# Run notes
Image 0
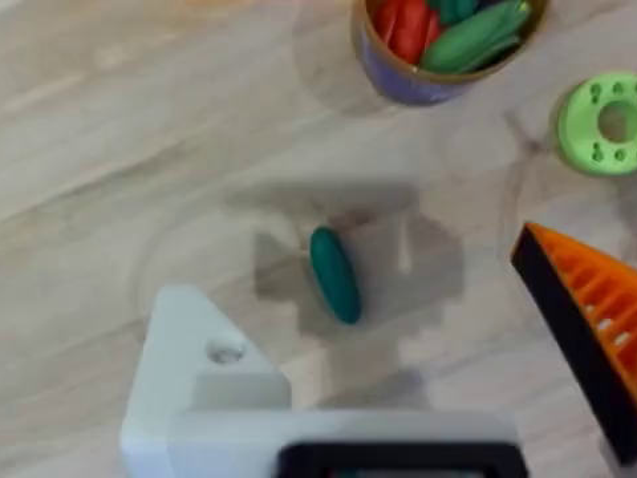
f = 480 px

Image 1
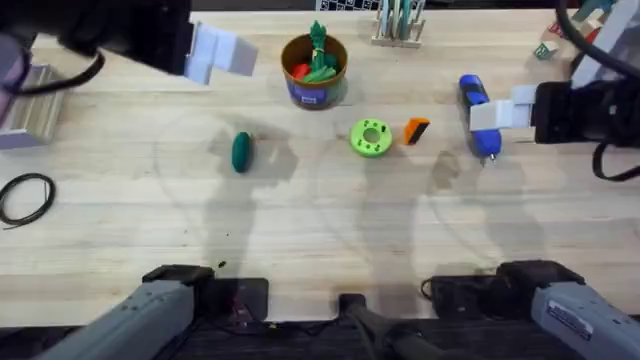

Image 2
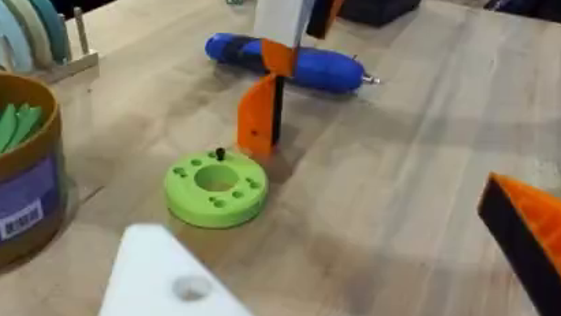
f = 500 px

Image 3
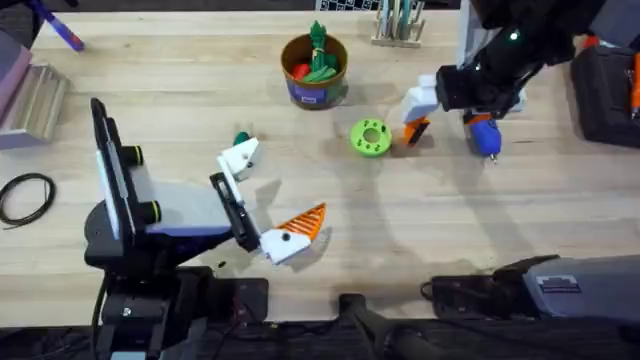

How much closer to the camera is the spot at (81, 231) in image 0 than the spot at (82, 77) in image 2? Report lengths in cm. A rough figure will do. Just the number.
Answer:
13
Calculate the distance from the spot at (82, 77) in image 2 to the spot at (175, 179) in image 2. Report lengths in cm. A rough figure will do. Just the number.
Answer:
26
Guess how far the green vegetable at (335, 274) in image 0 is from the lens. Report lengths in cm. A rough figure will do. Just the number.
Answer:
44
